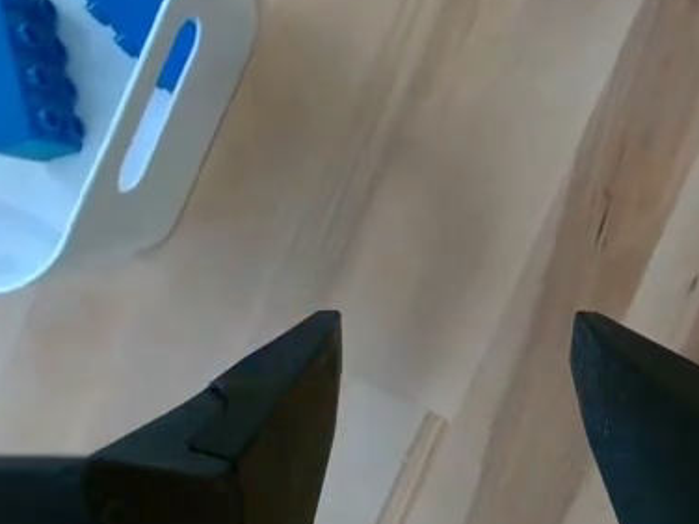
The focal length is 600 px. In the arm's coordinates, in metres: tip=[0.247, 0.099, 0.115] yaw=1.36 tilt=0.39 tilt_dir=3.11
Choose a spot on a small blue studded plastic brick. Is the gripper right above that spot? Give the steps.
Small blue studded plastic brick: pixel (4, 17)
Spot straight below the gripper: (462, 297)
Gap right in the picture ≈ -0.162 m
Gap up in the picture ≈ 0.102 m
Picture right, in the arm's axes = (cos(yaw), sin(yaw)) = (cos(1.36), sin(1.36)) = (0.209, 0.978)
Picture up, in the arm's axes = (-sin(yaw), cos(yaw)) = (-0.978, 0.209)
Move = gap right * picture right + gap up * picture up = -0.162 * (0.209, 0.978) + 0.102 * (-0.978, 0.209) = (-0.134, -0.137) m
New position = tip + move = (0.247, 0.099) + (-0.134, -0.137) = (0.113, -0.038) m
Length of the move = sqrt((-0.134)^2 + (-0.137)^2) = 0.192 m
Lined up (within 0.02 m)? 0.192 >= 0.02, so no
